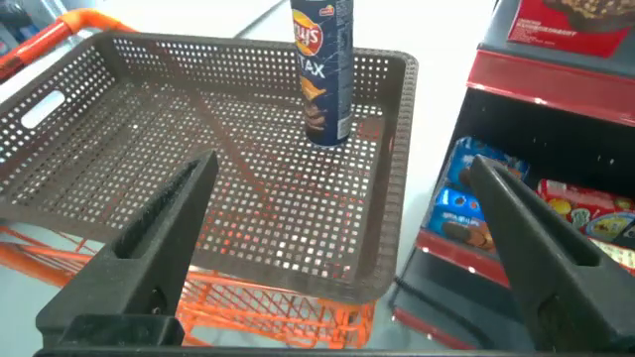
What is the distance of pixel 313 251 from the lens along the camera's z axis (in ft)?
1.217

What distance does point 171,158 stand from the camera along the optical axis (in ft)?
1.478
